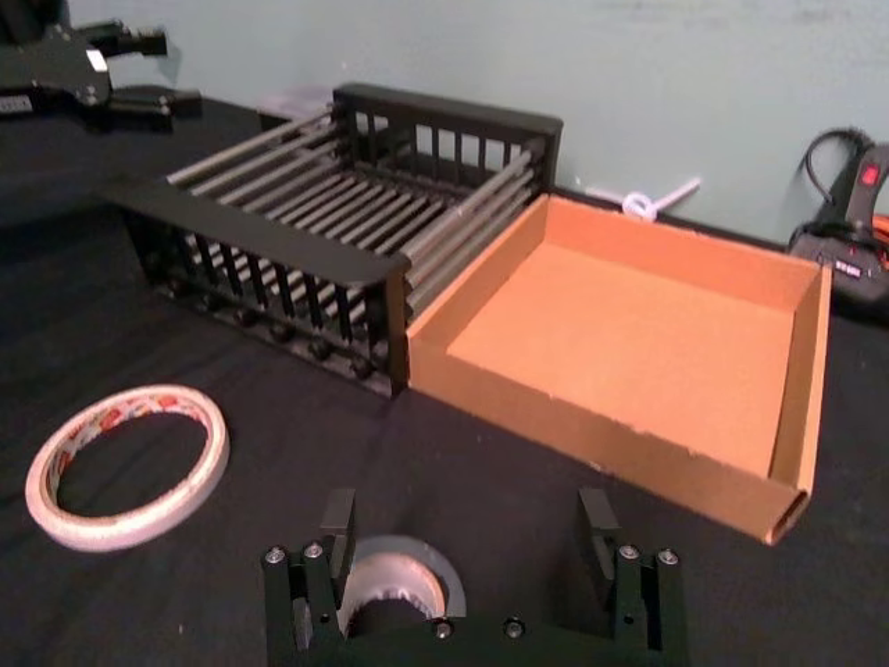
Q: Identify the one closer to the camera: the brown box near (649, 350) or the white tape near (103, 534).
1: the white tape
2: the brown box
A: 1
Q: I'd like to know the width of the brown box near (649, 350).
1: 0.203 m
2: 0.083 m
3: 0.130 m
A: 1
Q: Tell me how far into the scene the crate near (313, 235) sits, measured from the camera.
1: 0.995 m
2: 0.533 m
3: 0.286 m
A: 3
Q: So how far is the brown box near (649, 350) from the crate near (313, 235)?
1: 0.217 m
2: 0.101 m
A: 1
